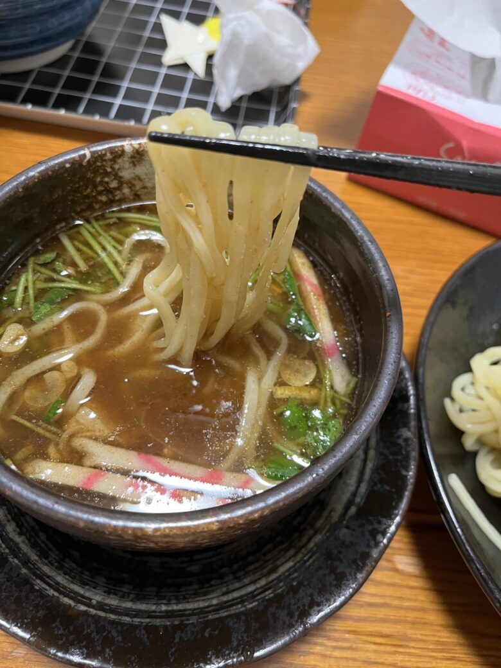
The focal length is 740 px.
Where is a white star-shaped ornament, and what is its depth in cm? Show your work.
Pixel: (187, 44)
Edges: (160, 18), (205, 63)
Span in pixels = sqrt((205 - 160)^2 + (63 - 18)^2) = 64 px
Physical span ≈ 3.0 cm
Depth = focal length * physical span / span in pixels = 740 * 3.0 / 64 = 34.7 cm
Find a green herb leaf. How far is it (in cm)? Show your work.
Pixel: (309, 428)
Edges: (281, 412), (335, 441)
Span in pixels = sqrt((335 - 281)^2 + (441 - 412)^2) = 61 px
Physical span ≈ 1.7 cm
Depth = focal length * physical span / span in pixels = 740 * 1.7 / 61 = 20.6 cm
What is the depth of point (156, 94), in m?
0.328
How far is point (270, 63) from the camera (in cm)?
32.3
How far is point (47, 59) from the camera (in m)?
0.329
